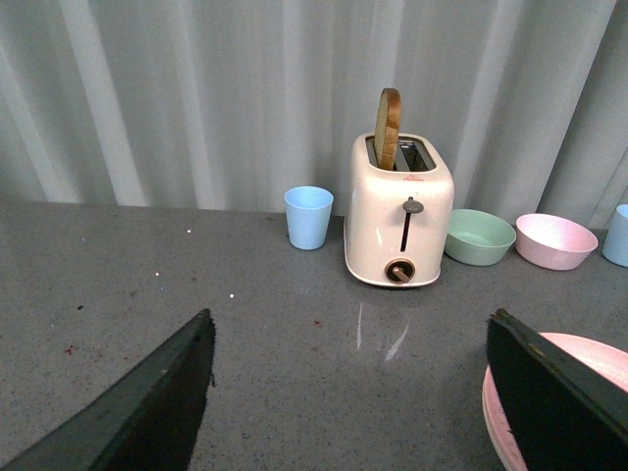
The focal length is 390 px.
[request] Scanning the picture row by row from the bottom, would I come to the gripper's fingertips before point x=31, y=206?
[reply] yes
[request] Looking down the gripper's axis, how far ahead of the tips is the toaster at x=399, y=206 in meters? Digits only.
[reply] 0.361
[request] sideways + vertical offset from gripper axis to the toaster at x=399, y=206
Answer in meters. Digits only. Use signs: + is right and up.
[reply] [+0.098, -0.134]
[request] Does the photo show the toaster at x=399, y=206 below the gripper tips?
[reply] no
